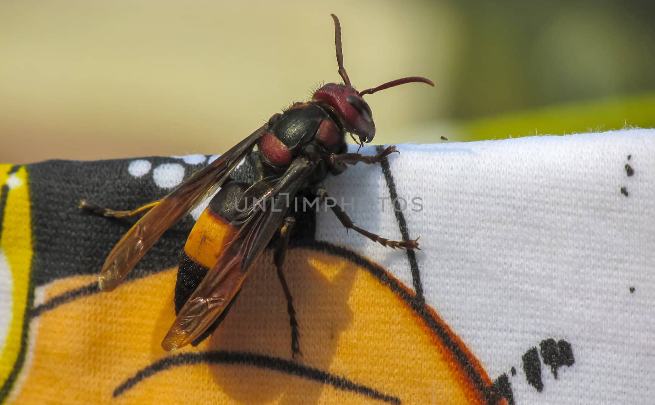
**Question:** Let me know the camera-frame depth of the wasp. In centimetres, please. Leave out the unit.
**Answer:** 5.2

